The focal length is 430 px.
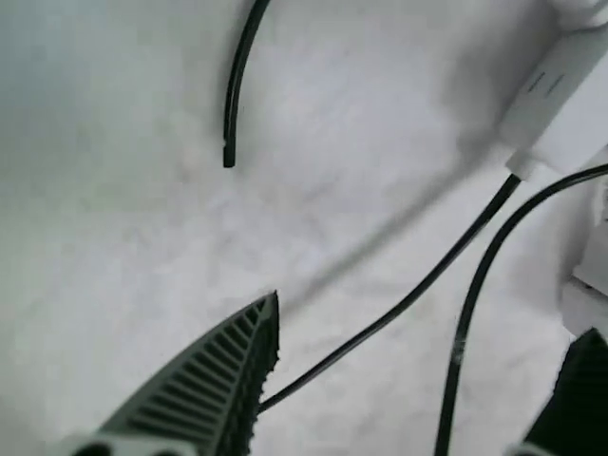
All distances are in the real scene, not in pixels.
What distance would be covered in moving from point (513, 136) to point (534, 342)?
8.8 cm

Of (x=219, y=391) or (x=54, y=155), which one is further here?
(x=54, y=155)

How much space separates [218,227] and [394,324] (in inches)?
3.10

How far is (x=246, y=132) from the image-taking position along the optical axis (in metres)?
0.154

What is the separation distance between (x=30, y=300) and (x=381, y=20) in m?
0.168

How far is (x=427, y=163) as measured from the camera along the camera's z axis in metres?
0.160

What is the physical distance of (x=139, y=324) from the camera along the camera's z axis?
0.580 ft

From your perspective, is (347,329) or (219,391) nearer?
(219,391)

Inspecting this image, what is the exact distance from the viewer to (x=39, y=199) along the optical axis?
0.155m

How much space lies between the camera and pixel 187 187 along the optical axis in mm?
158

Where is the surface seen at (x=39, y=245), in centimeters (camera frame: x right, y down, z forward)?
(-9.6, 0.8, 16.2)

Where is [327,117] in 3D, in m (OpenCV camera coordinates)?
(0.011, -0.038, 0.154)

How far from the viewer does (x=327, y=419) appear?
196mm

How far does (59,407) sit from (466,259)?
0.628 feet

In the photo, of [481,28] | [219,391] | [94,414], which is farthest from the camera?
[94,414]

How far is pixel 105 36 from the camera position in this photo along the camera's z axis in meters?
0.140

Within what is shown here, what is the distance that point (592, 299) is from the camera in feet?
0.488

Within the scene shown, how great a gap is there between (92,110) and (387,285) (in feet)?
0.408

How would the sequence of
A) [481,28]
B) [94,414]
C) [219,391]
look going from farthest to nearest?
[94,414]
[481,28]
[219,391]

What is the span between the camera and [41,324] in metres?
0.178

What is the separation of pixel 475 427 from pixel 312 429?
0.073 m

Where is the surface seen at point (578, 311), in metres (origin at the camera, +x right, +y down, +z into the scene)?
(0.101, 0.031, 0.155)

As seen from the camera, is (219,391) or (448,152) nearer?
(219,391)
